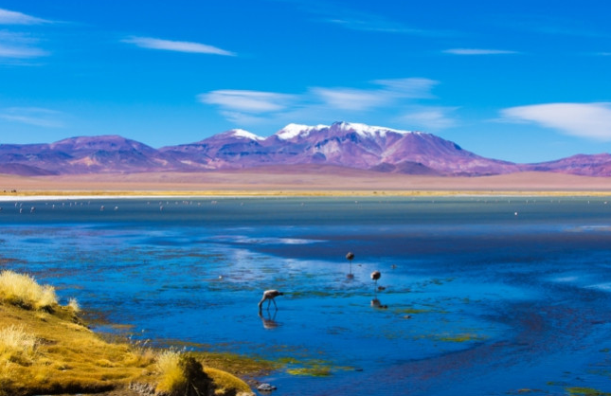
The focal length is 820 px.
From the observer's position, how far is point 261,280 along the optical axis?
26.2m

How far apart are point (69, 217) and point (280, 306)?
52797 mm

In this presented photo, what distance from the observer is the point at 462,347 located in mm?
15770

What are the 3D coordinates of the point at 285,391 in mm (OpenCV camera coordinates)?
(-307, 2993, 12603)

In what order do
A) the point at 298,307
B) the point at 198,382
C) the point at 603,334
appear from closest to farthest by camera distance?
the point at 198,382
the point at 603,334
the point at 298,307

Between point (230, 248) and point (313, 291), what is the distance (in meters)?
14.9

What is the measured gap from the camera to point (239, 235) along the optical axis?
47396 mm

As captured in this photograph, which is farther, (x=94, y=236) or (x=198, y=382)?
(x=94, y=236)

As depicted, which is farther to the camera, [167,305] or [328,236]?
[328,236]

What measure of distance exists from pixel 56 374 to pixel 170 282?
43.2ft

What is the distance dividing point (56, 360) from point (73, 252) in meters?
24.3

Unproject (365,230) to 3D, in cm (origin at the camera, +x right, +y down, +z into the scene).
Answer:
(377, 207, 5156)

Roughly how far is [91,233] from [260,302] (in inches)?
1237

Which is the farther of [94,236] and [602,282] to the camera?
[94,236]

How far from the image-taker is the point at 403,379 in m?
13.3

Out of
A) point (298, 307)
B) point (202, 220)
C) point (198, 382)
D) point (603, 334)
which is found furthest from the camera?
point (202, 220)

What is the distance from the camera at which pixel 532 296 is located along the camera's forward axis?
2260 cm

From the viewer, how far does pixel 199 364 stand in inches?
466

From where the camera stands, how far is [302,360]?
14779 mm

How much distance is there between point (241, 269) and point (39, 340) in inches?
608

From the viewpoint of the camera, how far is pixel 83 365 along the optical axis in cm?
1305

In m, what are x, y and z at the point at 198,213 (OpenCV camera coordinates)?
(-10.19, 1.50, 77.97)

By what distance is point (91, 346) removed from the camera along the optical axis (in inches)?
565
